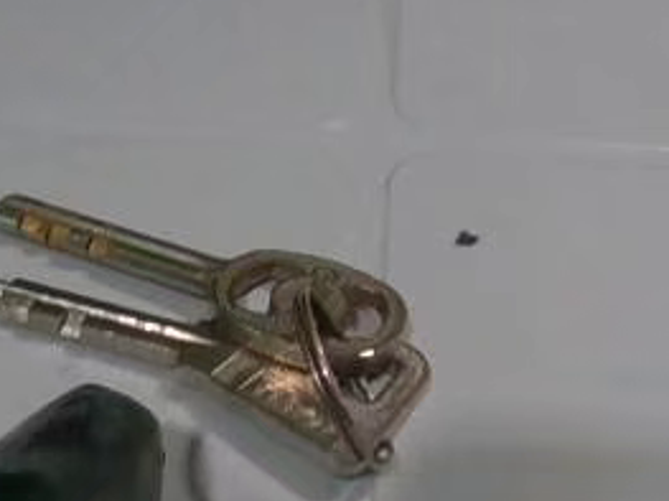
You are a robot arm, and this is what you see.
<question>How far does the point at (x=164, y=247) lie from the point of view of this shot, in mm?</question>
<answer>about 138mm</answer>
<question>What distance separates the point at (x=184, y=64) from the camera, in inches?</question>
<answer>about 7.0in</answer>
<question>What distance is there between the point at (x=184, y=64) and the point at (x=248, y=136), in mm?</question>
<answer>about 21mm</answer>
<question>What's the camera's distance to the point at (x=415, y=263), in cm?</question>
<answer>about 14.6cm</answer>
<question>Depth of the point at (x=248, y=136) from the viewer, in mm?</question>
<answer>about 164mm</answer>
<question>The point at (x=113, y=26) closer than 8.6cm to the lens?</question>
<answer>no</answer>
